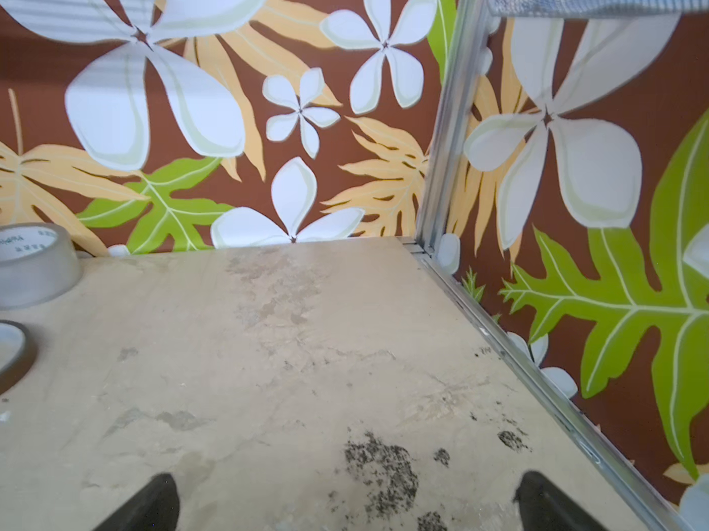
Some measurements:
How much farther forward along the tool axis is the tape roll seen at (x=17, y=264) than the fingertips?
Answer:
24.7 centimetres
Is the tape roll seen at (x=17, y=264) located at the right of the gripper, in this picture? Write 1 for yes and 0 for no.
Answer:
0
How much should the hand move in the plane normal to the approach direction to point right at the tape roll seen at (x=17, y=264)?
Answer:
30.9 centimetres to the left, then 3.1 centimetres down
